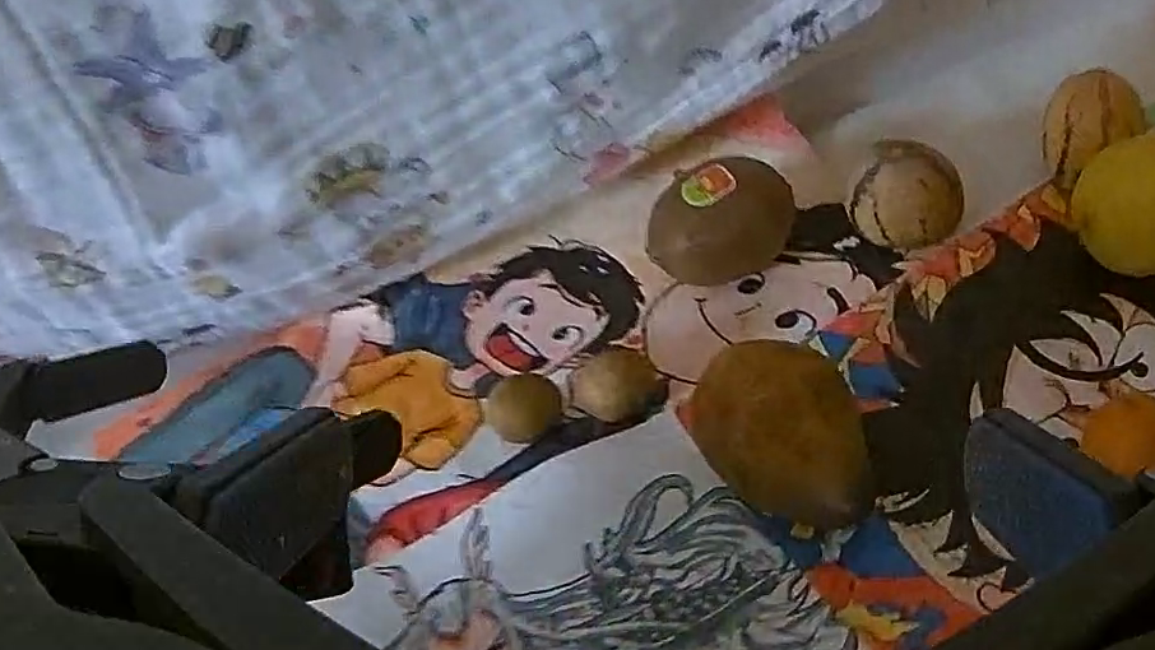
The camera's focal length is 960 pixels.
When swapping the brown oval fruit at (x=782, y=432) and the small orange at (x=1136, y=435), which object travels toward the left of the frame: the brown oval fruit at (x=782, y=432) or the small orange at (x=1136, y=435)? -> the small orange
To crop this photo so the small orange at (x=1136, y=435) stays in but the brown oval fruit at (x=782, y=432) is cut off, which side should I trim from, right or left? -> left
